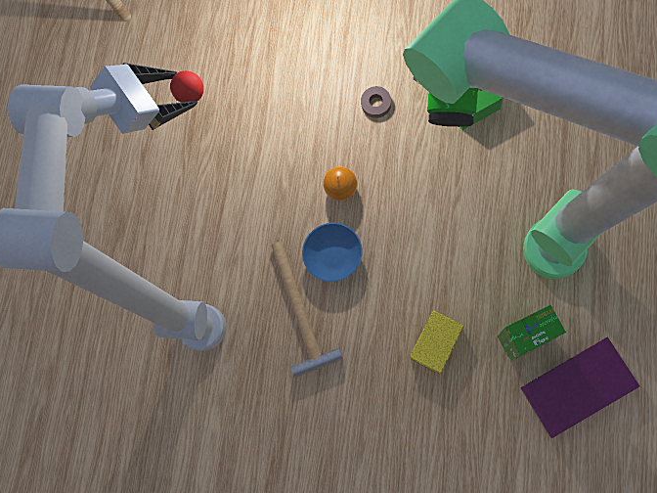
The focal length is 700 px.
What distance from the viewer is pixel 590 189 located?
3.540 feet

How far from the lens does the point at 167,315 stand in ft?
4.217

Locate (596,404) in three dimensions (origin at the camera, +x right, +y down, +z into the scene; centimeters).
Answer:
(54.2, 31.9, 138.7)

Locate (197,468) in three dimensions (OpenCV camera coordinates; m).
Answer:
(-0.275, 0.467, 1.496)

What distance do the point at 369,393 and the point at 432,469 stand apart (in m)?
0.200

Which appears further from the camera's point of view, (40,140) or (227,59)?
(227,59)

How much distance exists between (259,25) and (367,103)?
347 mm

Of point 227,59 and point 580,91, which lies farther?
point 227,59

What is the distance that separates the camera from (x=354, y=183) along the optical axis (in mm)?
1540

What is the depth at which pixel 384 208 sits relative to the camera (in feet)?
5.150

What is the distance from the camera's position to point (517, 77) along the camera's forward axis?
2.825 feet

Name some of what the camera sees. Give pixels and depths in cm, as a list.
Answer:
- hammer [302,320]: 151.2 cm
- sponge [436,341]: 145.2 cm
- bowl [331,251]: 156.0 cm

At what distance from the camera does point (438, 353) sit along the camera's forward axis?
1.446 meters

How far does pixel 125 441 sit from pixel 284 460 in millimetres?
348

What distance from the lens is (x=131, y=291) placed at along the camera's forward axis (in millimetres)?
1125

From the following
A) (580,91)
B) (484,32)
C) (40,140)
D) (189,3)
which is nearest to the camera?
(580,91)

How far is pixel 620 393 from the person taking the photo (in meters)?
1.385

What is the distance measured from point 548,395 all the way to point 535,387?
3.1 centimetres
